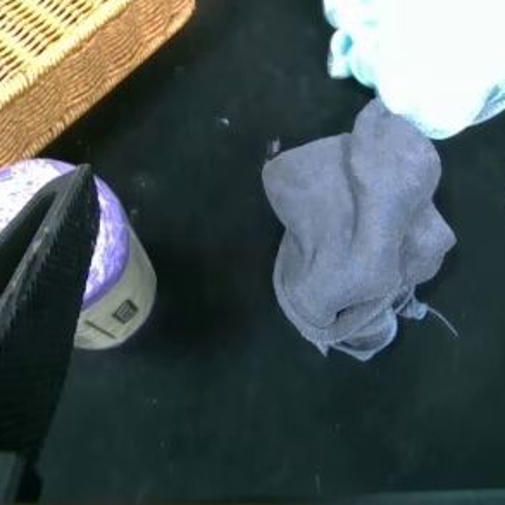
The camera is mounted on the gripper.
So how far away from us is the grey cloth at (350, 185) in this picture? I'd say 28.7 cm.
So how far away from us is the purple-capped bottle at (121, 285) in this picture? I'd say 21.9 cm.
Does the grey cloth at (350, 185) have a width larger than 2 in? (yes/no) yes
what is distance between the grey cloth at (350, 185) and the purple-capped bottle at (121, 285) approx 12.9 cm
